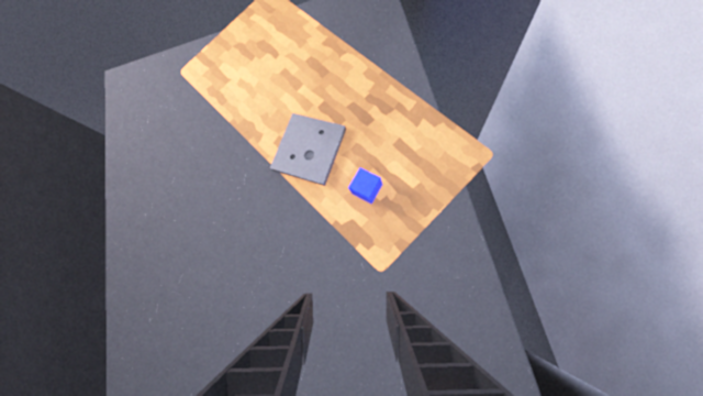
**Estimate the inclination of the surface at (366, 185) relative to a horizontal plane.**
0°

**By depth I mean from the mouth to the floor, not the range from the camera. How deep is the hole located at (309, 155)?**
0.7 centimetres

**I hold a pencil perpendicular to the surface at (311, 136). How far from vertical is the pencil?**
0°

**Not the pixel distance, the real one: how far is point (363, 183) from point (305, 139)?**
11.6 centimetres

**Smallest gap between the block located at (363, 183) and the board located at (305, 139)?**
4.0 centimetres

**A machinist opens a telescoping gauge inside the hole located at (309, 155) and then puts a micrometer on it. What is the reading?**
1.5 centimetres

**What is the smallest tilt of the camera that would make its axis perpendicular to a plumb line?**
72°

